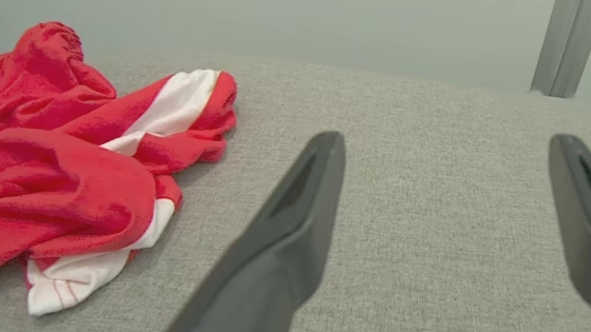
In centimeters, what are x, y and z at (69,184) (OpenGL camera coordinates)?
(-10.3, -0.8, -27.4)

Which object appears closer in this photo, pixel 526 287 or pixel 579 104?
pixel 526 287

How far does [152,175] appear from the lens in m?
0.31

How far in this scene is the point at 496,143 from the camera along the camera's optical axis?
0.35m

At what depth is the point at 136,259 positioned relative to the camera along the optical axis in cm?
27.3

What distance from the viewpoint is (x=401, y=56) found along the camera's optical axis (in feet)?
2.46

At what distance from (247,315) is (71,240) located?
0.21 m

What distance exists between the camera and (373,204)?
29.9 centimetres

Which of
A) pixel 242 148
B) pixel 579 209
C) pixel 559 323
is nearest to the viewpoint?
pixel 579 209

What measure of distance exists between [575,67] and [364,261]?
1.993 ft

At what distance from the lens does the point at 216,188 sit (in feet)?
1.03

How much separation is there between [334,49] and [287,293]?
0.72 m

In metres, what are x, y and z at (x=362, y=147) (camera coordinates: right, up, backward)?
(0.045, 0.013, -0.348)

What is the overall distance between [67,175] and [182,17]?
0.57 metres

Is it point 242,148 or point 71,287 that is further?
point 242,148

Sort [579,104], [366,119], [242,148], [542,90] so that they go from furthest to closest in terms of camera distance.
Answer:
[542,90] > [579,104] > [366,119] > [242,148]

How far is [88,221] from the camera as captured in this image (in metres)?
0.26

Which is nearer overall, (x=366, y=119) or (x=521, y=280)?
(x=521, y=280)

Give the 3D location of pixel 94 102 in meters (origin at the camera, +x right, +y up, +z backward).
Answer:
(-0.111, 0.037, -0.327)

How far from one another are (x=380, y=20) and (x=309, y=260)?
0.69m

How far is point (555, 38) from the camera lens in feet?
2.23

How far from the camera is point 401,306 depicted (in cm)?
24.4

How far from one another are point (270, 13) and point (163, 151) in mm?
502
